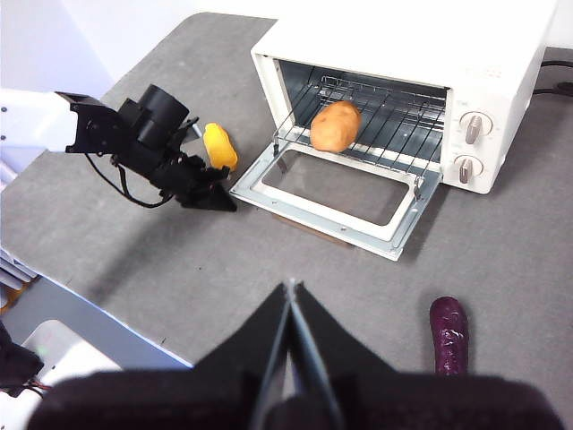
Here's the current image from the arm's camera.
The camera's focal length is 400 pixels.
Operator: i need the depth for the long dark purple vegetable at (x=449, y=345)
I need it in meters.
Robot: 0.456 m
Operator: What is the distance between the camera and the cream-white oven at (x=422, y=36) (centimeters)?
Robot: 53.1 cm
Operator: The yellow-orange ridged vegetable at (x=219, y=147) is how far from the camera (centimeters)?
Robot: 73.2 cm
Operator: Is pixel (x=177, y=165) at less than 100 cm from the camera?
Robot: yes
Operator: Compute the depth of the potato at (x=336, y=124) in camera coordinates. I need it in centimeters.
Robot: 58.5 cm
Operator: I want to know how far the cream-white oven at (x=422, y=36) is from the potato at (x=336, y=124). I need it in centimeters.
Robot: 15.8 cm
